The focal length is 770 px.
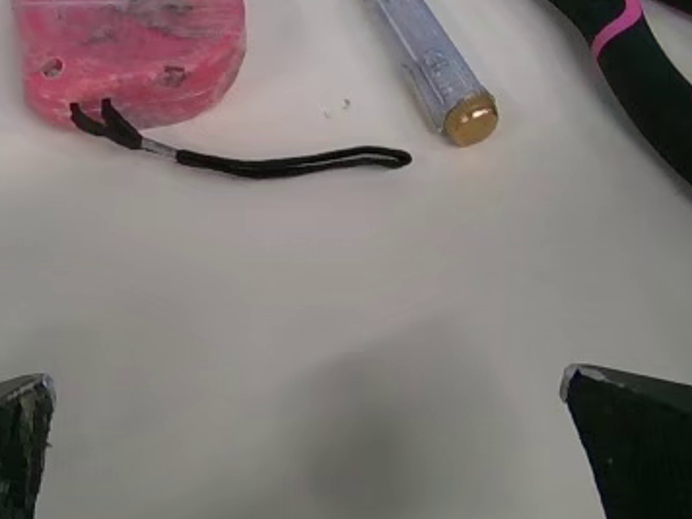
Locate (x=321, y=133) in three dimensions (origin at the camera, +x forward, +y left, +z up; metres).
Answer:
(0.183, 0.006, 0.029)

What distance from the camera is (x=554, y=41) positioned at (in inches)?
8.44

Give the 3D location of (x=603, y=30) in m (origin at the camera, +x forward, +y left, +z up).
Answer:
(0.209, -0.064, 0.058)

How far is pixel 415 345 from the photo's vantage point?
0.497 ft

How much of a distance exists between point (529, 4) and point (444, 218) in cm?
8.2

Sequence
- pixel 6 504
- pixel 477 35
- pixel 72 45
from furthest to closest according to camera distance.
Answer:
pixel 477 35 > pixel 72 45 > pixel 6 504

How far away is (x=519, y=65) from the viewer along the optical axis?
206mm

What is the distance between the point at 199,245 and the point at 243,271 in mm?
11

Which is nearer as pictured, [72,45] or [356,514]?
[356,514]

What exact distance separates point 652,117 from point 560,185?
0.031m

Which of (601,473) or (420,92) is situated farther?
(420,92)

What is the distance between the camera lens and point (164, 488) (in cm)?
12.4

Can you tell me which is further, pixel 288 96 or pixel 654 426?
pixel 288 96

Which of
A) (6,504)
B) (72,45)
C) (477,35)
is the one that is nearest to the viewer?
(6,504)

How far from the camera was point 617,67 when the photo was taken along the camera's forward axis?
0.670 ft

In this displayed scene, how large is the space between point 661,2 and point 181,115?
13.9 cm

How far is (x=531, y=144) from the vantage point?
0.191 meters

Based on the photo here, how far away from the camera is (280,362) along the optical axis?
0.145m

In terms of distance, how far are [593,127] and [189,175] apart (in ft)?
0.323

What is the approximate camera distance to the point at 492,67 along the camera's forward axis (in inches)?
8.04

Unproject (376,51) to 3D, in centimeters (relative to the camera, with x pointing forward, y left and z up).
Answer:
(20.2, -0.7, 5.2)

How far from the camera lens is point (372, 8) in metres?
0.212
